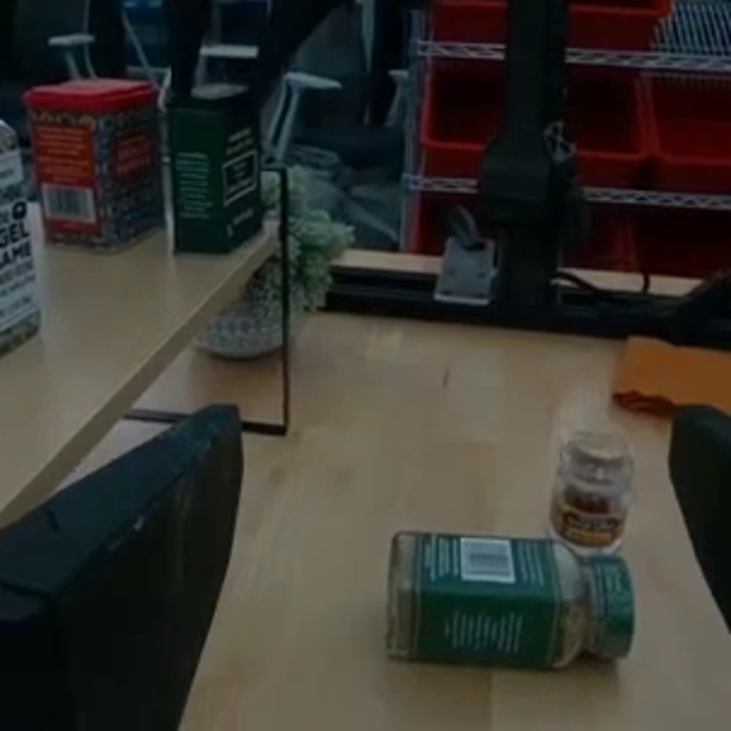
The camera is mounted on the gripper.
### Determine whether the green-lidded jar is narrower than 4 inches.
Yes

### Can u tell how long the green-lidded jar is
4.1 inches

